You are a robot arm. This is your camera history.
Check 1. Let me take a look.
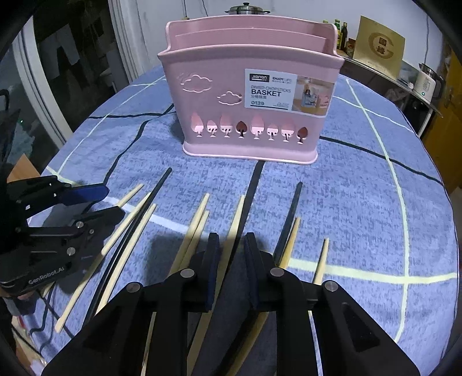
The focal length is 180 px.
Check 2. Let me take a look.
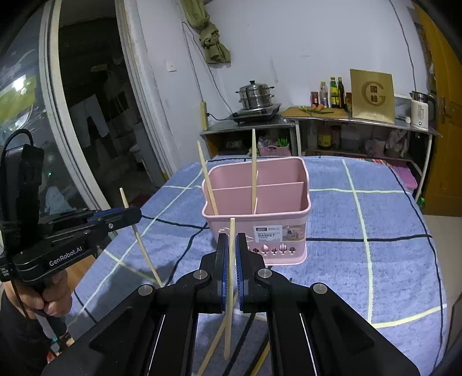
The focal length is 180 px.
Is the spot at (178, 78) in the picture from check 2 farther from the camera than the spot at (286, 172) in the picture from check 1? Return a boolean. True
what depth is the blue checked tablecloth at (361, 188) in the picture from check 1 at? Roughly 14.2 cm.
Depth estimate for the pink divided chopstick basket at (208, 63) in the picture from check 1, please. Roughly 10.3 cm.
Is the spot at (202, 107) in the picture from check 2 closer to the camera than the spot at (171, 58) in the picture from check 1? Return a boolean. False
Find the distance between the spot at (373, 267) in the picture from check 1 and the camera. Roughly 9.9 cm.
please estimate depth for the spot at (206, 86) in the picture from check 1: Roughly 12.1 cm.
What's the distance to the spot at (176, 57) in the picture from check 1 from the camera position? Roughly 9.8 cm.
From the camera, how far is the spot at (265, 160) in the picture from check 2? Roughly 27.4 cm.
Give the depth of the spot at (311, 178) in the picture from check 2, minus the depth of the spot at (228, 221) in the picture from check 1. 29.7 cm.
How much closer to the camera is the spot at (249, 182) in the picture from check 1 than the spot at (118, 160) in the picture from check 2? 273.2 cm.
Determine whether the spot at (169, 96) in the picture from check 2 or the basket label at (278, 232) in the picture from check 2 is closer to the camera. The basket label at (278, 232) in the picture from check 2.
